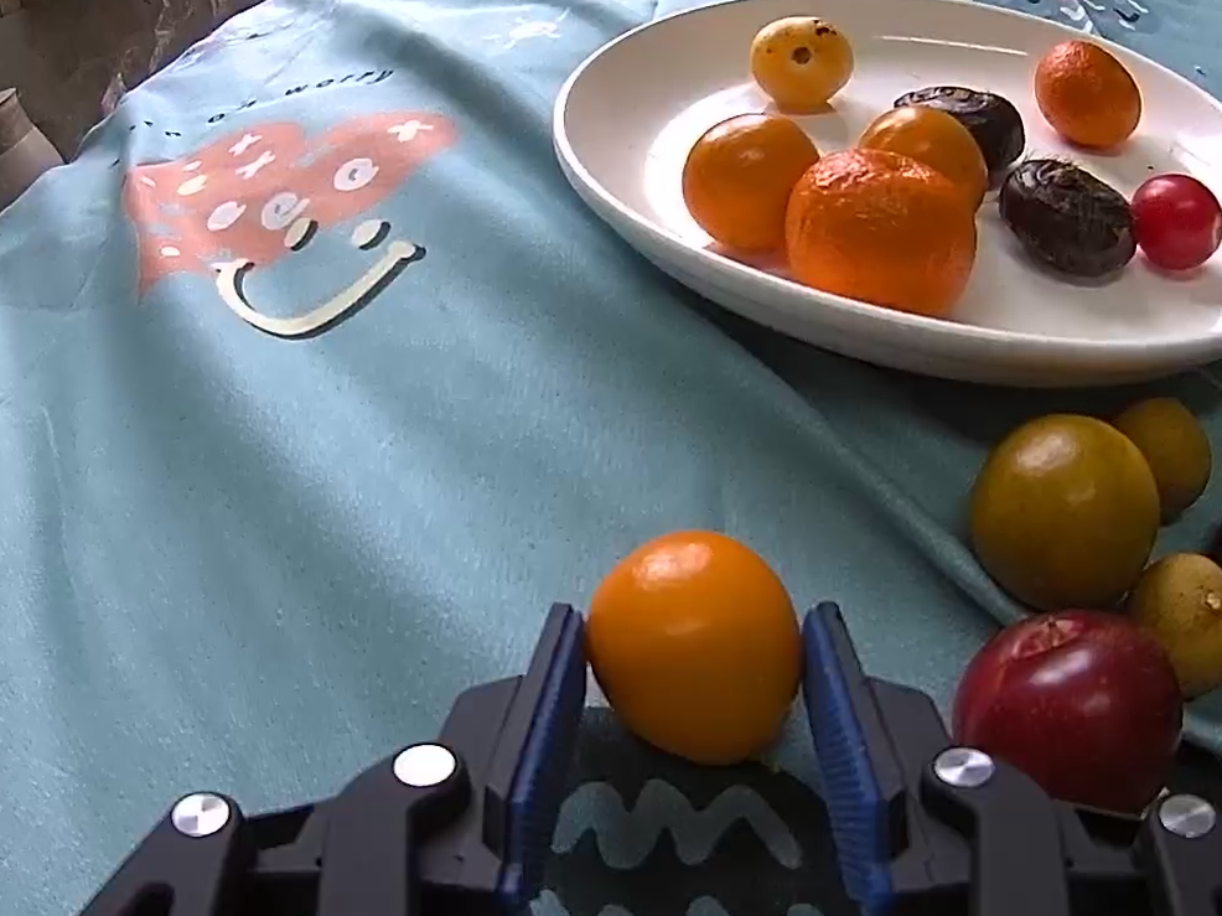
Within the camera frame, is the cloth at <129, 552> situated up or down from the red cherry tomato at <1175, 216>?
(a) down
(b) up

a

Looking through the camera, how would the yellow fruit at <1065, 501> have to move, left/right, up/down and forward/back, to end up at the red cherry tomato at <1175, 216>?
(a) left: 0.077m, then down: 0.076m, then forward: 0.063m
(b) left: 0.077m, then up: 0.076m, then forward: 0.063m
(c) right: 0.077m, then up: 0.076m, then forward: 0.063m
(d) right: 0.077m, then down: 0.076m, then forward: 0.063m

c

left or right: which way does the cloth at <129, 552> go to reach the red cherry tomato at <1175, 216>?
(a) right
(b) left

a

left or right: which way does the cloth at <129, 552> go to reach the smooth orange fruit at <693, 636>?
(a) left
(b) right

b

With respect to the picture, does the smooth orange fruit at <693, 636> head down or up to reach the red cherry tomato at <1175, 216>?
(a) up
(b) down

a

